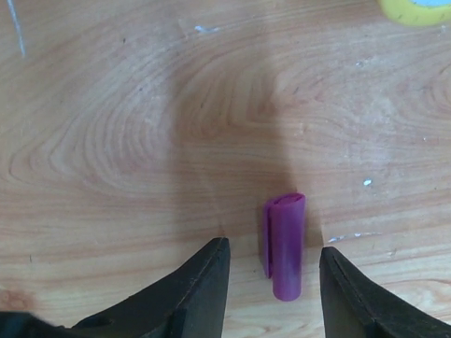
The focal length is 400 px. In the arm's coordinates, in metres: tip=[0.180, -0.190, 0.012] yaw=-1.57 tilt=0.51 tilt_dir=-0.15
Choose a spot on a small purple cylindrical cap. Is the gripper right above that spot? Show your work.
Small purple cylindrical cap: pixel (283, 211)
Going straight down, the gripper lands at: (273, 252)
Error right in the picture ≈ 0.003 m
Error up in the picture ≈ 0.018 m
Picture right, in the arm's axes = (cos(yaw), sin(yaw)) = (cos(-1.57), sin(-1.57)) = (0.001, -1.000)
Picture up, in the arm's axes = (-sin(yaw), cos(yaw)) = (1.000, 0.001)
Move = error right × picture right + error up × picture up = 0.003 × (0.001, -1.000) + 0.018 × (1.000, 0.001) = (0.018, -0.003) m
Goal = tip + move = (0.180, -0.190) + (0.018, -0.003) = (0.198, -0.193) m
Length of the move = √(0.018² + (-0.003)²) = 0.018 m
Lined up (within 0.02 m)? 0.018 < 0.02, so yes
